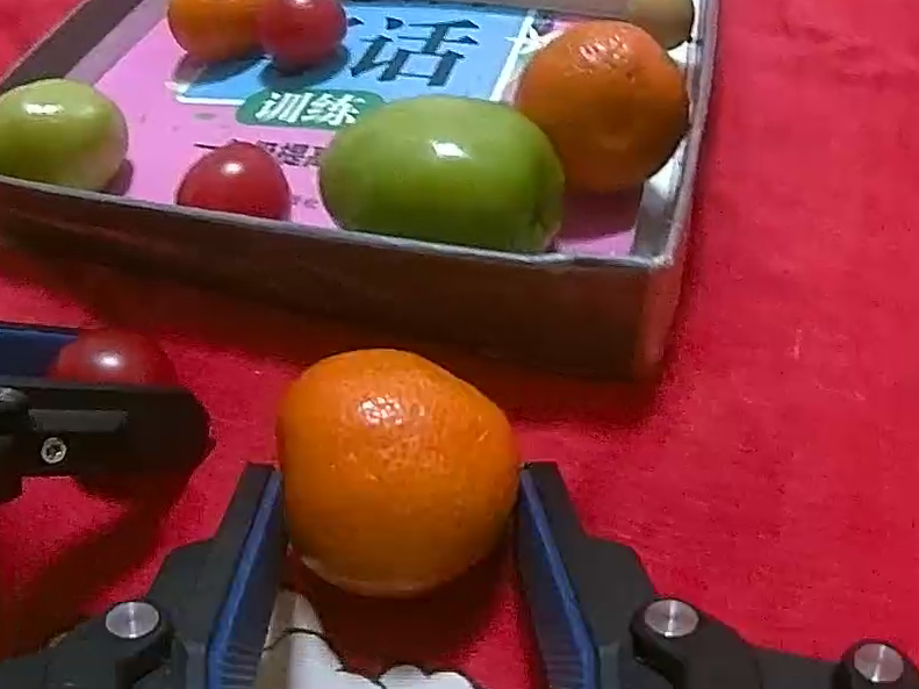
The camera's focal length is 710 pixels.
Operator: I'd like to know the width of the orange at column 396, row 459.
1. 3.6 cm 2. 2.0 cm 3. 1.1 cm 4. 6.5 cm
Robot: 1
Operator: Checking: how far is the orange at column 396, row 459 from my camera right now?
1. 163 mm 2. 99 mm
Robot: 2
